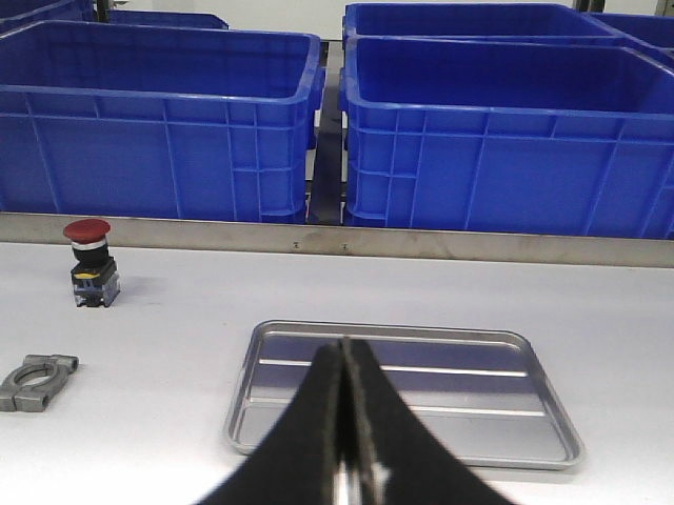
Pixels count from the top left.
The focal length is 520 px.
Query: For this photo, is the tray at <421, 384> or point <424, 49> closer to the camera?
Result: tray at <421, 384>
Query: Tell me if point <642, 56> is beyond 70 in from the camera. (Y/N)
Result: N
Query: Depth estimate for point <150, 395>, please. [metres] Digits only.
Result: 0.384
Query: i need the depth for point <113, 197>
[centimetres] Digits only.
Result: 59.3
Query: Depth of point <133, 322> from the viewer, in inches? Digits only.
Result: 18.4
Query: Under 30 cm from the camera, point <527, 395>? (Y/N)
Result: N
